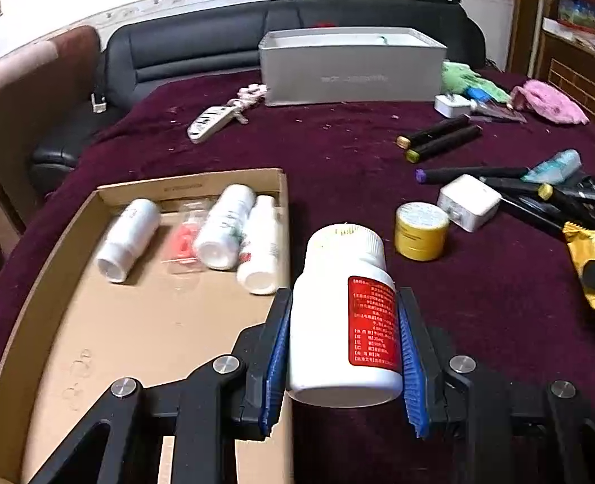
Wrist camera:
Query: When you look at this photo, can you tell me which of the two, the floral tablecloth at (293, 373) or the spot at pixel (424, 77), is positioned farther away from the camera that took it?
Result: no floral tablecloth visible
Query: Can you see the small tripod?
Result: no
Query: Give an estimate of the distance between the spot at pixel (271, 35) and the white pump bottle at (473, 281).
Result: not in this picture
